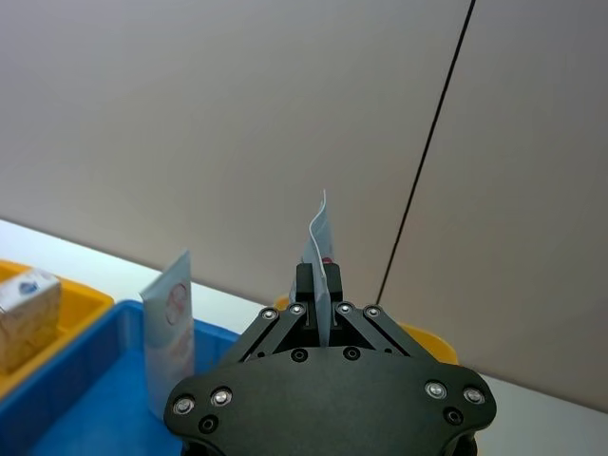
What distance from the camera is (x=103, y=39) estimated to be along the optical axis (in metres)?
0.451

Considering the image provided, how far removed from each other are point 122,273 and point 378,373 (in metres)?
0.558

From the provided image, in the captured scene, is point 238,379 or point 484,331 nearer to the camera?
point 238,379

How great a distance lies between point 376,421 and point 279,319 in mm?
60

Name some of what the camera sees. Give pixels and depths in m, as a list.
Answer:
- standing pouch [168,333]: 0.308 m
- blue bin [85,389]: 0.370 m

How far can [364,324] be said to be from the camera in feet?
0.458

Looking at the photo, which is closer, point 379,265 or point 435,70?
point 435,70

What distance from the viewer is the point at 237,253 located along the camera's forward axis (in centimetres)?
54.0

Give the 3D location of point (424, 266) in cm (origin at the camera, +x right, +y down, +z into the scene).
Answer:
(14.9, 5.1, 46.9)

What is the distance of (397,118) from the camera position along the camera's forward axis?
0.404 meters

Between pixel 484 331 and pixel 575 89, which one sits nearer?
pixel 575 89

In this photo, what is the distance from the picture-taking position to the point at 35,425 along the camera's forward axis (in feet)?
1.036

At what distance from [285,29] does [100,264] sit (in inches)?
17.31

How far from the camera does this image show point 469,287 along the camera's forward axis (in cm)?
46.3

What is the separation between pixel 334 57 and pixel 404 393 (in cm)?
37.3

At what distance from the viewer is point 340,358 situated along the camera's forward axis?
114 mm

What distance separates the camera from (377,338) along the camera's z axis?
133mm

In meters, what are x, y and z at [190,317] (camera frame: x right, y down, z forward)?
(-0.106, 0.084, 0.342)
